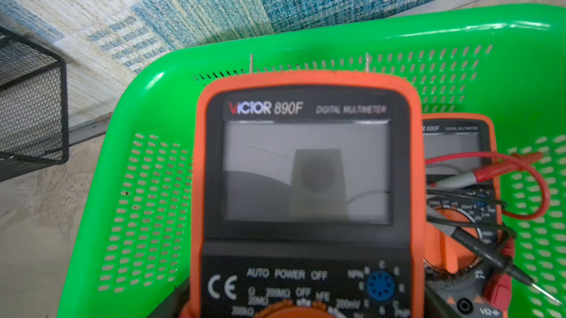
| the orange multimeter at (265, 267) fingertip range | 40 mm |
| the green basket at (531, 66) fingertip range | 195 mm |
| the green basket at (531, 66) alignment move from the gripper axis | 151 mm to the right, then 74 mm up |
